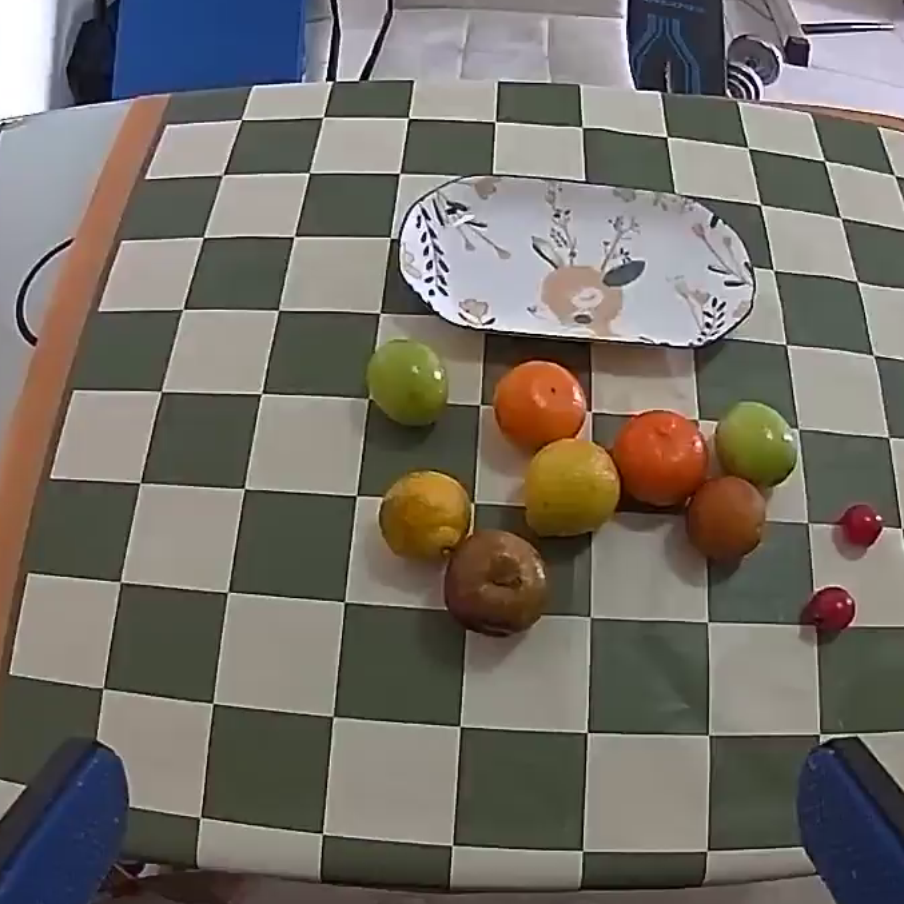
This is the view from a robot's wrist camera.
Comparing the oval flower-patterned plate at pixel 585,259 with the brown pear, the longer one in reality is the oval flower-patterned plate.
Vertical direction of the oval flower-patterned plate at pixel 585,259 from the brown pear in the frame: up
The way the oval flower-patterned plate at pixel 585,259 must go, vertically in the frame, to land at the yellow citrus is down.
